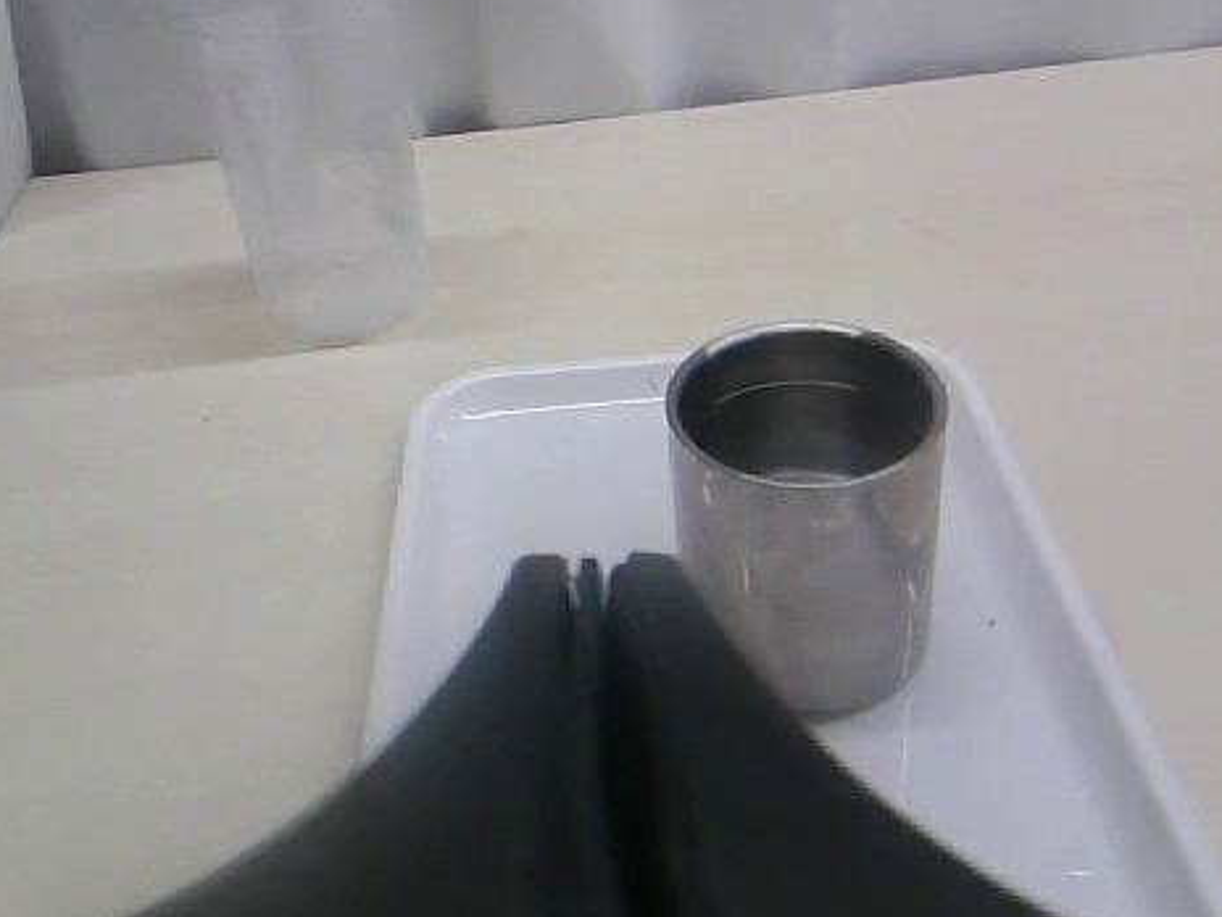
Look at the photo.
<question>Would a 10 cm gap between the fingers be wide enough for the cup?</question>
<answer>yes</answer>
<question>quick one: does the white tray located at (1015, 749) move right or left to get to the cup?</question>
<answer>left</answer>
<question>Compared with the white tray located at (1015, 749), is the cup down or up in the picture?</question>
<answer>up</answer>
